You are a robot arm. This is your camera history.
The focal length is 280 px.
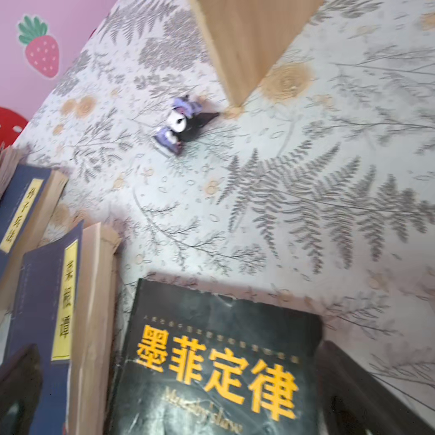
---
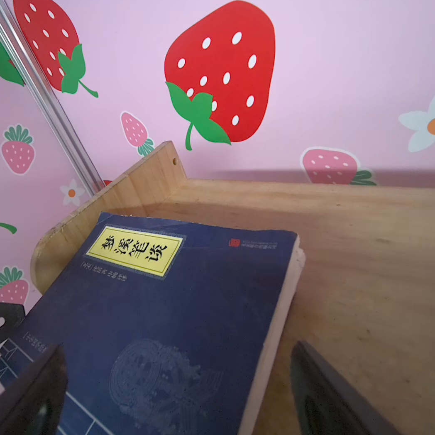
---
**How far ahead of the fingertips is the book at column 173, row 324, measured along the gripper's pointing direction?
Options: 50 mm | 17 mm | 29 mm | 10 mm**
50 mm

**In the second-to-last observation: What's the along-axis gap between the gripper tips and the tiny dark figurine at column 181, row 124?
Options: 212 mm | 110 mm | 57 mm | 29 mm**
212 mm

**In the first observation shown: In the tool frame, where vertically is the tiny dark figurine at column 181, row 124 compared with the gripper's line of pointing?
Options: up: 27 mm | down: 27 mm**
up: 27 mm

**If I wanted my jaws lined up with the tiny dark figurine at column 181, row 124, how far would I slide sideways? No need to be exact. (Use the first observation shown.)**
right: 6 mm

